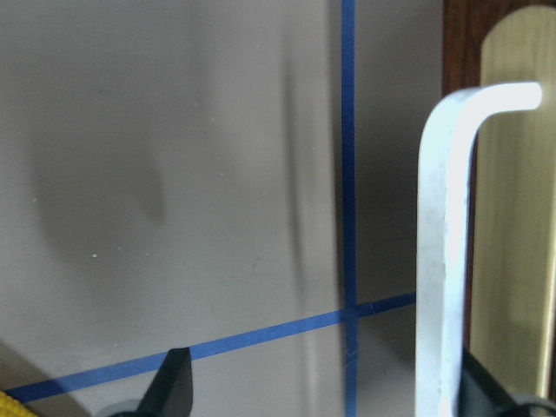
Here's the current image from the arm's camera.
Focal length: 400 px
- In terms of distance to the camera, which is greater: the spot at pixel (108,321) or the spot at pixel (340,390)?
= spot at pixel (340,390)
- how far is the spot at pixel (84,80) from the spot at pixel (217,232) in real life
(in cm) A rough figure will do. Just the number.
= 11
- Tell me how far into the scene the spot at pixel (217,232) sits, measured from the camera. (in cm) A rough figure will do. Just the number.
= 24
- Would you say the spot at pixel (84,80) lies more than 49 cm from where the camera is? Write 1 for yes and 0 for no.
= 0
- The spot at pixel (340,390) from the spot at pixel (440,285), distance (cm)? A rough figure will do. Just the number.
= 21
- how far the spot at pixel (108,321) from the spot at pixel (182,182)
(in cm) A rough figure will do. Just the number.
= 9
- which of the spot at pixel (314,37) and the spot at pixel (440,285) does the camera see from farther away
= spot at pixel (314,37)
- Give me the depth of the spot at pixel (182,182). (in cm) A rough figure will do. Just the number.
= 23
